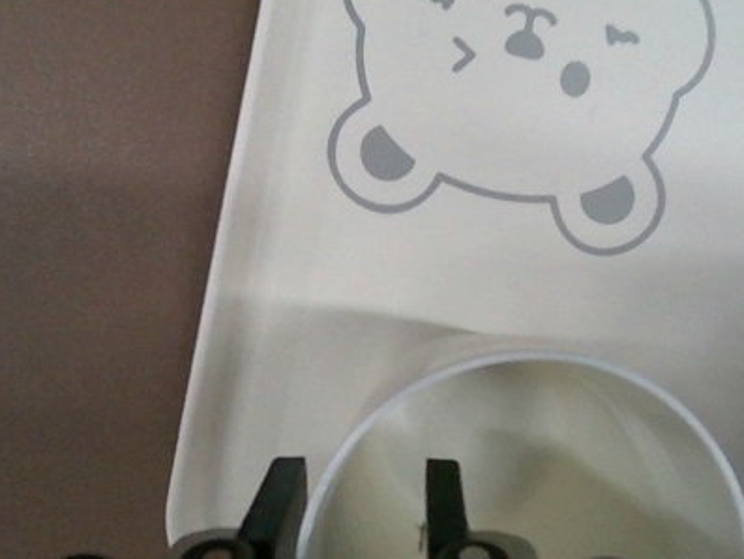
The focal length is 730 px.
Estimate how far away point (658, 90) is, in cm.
20.0
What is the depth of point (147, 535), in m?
0.20
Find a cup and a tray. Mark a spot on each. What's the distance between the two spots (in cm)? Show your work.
Cup: pixel (583, 460), depth: about 18.6 cm
Tray: pixel (654, 113), depth: about 20.0 cm
Offset in the image plane: about 9.5 cm
Depth offset = 20.0 - 18.6 = 1.4 cm
Straight-line distance = sqrt(offset in the image plane^2 + depth offset^2) = sqrt(9.5^2 + 1.4^2) = 9.6 cm
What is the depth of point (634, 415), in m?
0.16
